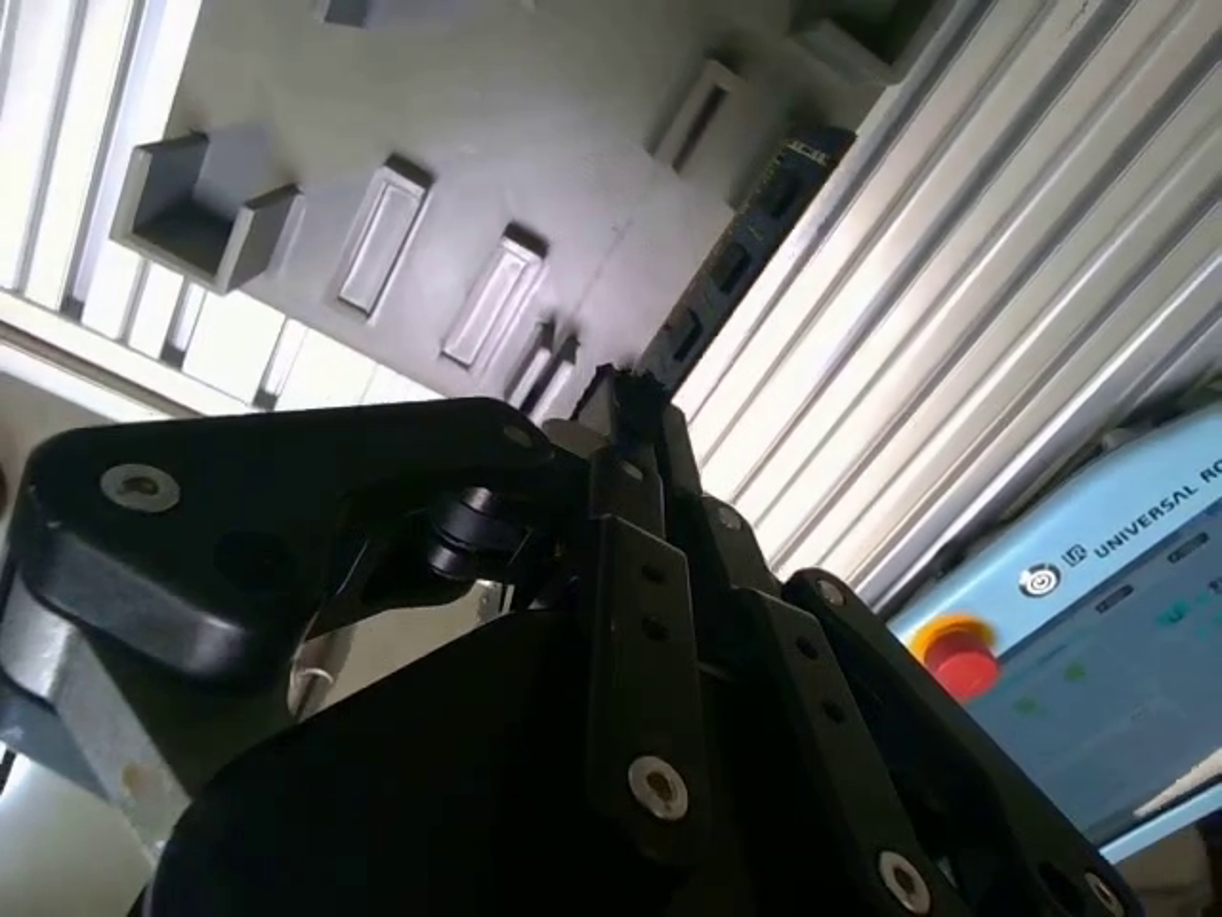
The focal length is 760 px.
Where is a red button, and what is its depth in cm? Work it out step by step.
Position in the image: (961, 660)
Edge pixels: (938, 637), (988, 687)
Span in pixels = √((988 − 938)² + (687 − 637)²) = 71 px
True span ≈ 3.0 cm
Distance = focal length × true span / span in pixels = 760 × 3.0 / 71 = 32.1 cm
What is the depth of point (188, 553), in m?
0.068
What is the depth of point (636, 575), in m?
0.090
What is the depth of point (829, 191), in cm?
27.9
